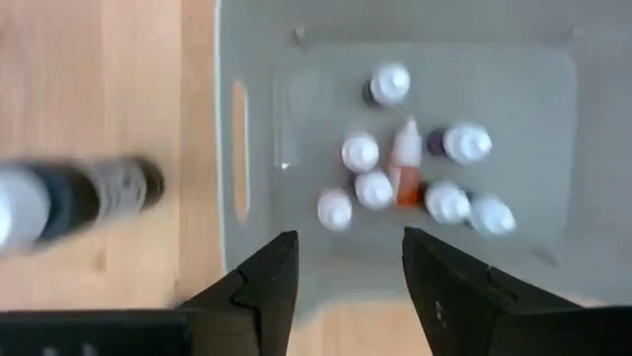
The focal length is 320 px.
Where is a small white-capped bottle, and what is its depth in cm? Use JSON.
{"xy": [373, 188], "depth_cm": 15.8}
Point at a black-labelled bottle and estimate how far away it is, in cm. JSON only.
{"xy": [91, 193], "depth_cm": 13.1}
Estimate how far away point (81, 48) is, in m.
0.187
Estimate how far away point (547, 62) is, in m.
0.182
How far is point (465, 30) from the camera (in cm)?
18.1
